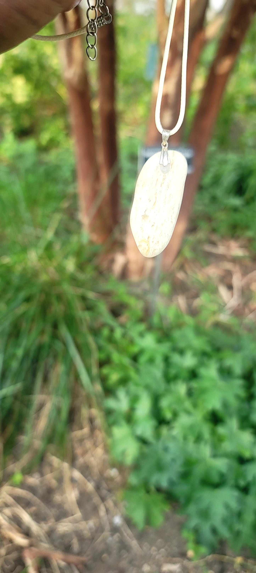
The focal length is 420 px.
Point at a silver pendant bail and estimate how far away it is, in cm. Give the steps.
Position in the image: (165, 152)
Endpoints: (164, 172), (165, 129)
Span in pixels = √((165 − 164)² + (172 − 129)²) = 43 px
Physical span ≈ 1.8 cm
Depth = focal length × physical span / span in pixels = 420 × 1.8 / 43 = 17.6 cm
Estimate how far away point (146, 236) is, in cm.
17.7
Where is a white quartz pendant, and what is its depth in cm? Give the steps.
Position in the image: (157, 203)
Endpoints: (145, 255), (170, 150)
Span in pixels = √((170 − 145)² + (255 − 150)²) = 108 px
Physical span ≈ 4.6 cm
Depth = focal length × physical span / span in pixels = 420 × 4.6 / 108 = 17.9 cm
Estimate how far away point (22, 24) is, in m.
0.15
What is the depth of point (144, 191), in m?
0.17
